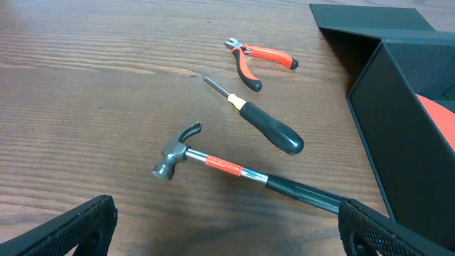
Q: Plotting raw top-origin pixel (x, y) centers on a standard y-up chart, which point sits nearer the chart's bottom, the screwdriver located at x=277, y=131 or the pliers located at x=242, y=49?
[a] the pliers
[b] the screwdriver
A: [a]
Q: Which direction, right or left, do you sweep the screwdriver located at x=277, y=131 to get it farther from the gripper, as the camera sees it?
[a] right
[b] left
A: [a]
